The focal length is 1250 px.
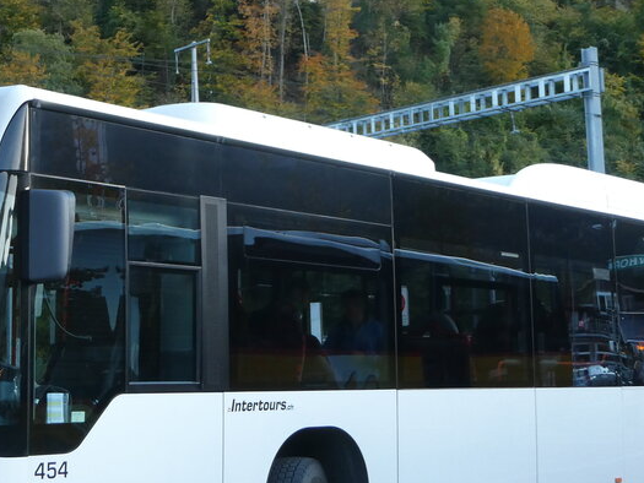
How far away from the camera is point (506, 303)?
1077 cm

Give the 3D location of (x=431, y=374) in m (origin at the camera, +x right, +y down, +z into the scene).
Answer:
(0.83, 1.02, 9.73)

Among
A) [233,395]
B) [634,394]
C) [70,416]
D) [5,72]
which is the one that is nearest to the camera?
[70,416]

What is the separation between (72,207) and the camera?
20.9 ft

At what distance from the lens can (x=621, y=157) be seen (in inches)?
3064

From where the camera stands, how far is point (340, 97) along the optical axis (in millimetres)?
63481

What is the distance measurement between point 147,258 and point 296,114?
185 ft

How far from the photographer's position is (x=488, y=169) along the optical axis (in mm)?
63398

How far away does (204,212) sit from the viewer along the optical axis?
311 inches

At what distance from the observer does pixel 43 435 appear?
6.50 metres

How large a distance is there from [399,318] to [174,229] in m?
2.47

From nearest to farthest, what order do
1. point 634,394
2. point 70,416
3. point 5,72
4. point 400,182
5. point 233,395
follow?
point 70,416 < point 233,395 < point 400,182 < point 634,394 < point 5,72

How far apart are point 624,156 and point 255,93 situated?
84.3 feet

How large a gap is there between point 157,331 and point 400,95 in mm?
66844

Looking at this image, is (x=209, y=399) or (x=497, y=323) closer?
(x=209, y=399)

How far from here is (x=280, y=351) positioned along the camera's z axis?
8.29 m

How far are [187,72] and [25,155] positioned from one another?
63.8m

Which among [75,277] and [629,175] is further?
[629,175]

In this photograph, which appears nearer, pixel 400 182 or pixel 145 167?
pixel 145 167

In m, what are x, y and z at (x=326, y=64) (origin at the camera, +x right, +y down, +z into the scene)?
(0.25, -9.69, 68.64)

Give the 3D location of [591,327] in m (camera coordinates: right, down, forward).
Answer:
(2.51, 0.81, 11.99)

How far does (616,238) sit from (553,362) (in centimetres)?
187

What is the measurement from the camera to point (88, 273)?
694cm
